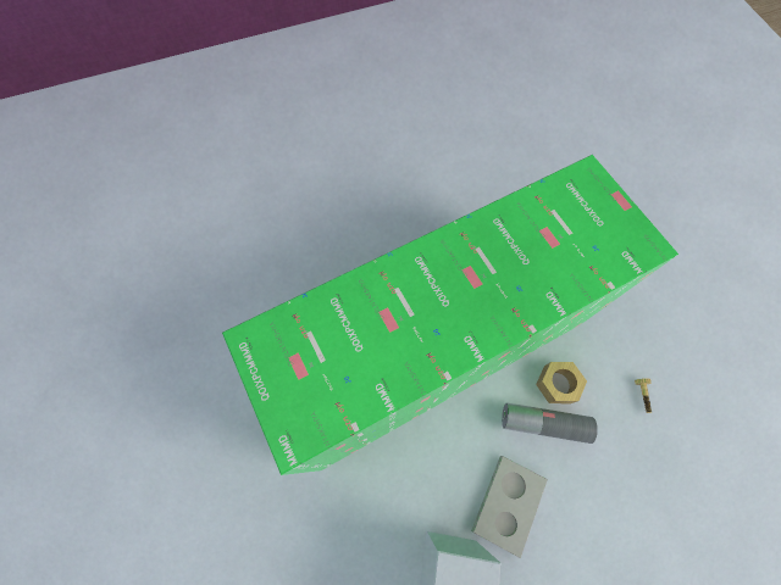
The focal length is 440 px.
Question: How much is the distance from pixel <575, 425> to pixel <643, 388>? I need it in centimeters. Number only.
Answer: 8

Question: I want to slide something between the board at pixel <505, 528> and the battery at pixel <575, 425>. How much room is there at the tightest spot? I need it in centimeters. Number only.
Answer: 2

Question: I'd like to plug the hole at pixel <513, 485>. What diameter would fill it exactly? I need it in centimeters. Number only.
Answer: 2

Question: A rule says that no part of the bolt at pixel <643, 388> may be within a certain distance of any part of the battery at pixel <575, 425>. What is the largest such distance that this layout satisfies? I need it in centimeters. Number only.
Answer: 5

